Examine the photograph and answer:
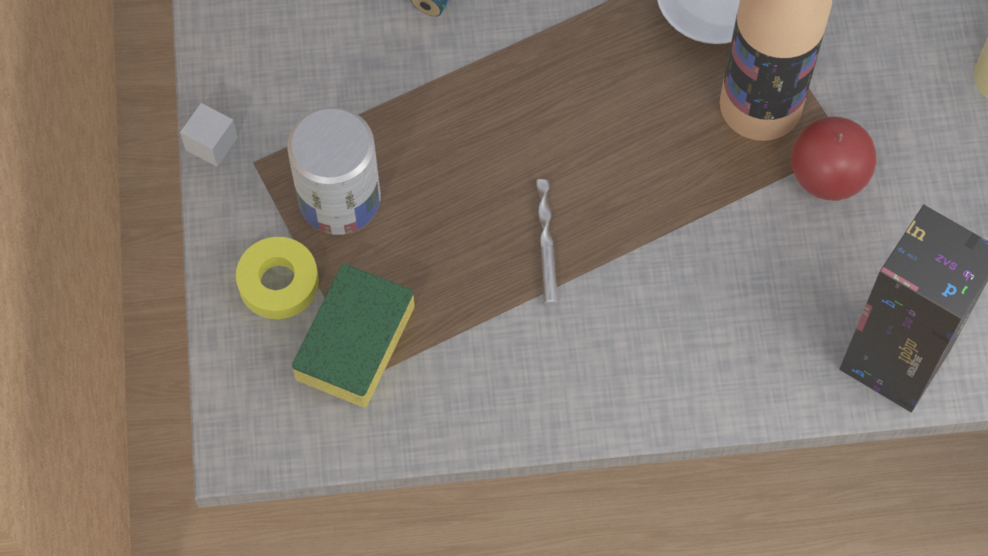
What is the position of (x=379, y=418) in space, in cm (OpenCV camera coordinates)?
(-9.9, 12.1, 177.1)

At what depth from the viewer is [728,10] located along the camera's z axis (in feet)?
6.327

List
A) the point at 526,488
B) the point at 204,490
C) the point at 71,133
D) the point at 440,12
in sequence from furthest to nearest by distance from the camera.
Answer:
the point at 526,488, the point at 71,133, the point at 440,12, the point at 204,490

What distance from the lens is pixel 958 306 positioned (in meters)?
1.582

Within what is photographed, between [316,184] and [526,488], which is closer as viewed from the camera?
[316,184]

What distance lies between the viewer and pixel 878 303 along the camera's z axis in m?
1.641

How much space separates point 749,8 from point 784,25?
3.4 cm

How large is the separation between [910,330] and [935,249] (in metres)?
0.078

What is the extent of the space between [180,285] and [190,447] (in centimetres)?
21.5

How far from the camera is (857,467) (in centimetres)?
247.1

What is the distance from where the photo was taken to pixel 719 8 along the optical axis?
1.929m

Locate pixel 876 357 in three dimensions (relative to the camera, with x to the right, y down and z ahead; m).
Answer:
(0.320, 0.067, 1.724)

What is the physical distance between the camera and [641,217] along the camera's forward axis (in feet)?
6.057

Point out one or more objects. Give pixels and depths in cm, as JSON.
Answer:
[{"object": "cube", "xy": [208, 134], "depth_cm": 184.4}]

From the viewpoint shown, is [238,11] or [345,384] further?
[238,11]

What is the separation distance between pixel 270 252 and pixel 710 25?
465 millimetres

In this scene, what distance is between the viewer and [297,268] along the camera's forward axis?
1.806 meters

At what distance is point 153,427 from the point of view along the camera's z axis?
2.494 m
